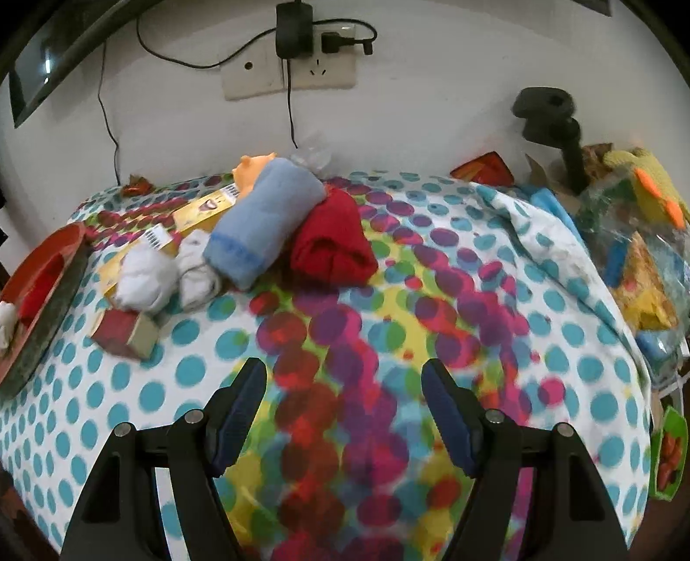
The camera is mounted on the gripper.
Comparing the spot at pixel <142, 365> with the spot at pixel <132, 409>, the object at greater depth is the spot at pixel <142, 365>.
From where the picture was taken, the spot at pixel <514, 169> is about 30.6 cm away.
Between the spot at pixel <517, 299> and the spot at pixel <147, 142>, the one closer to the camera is the spot at pixel <517, 299>.
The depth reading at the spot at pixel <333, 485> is 10.6 cm.
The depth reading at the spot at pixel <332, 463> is 11.3 cm.
